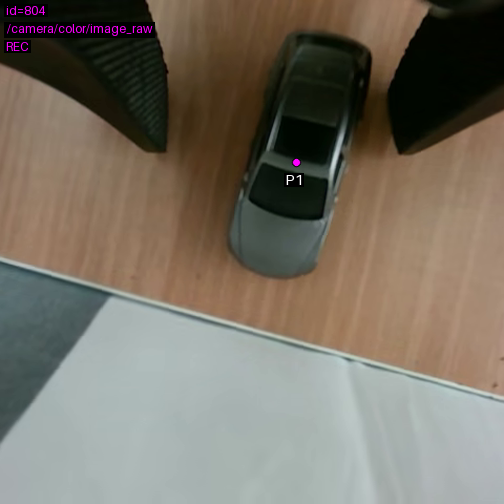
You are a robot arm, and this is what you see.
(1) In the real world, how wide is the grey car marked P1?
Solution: Approximately 0.024 m.
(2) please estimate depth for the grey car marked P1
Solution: Approximately 0.099 m.
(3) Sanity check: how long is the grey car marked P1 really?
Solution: Approximately 0.062 m.
